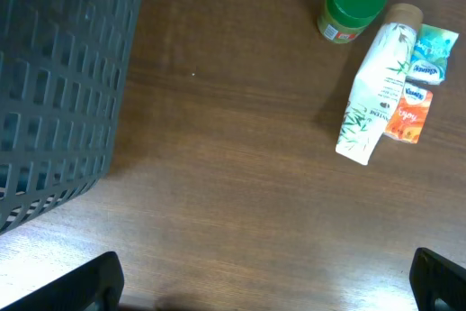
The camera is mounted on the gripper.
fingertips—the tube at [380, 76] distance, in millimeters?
351 mm

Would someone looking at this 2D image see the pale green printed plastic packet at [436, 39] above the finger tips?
yes

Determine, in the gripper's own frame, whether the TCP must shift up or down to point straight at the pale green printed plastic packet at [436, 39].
up

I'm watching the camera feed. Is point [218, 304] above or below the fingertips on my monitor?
below

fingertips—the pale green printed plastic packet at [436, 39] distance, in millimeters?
421 mm

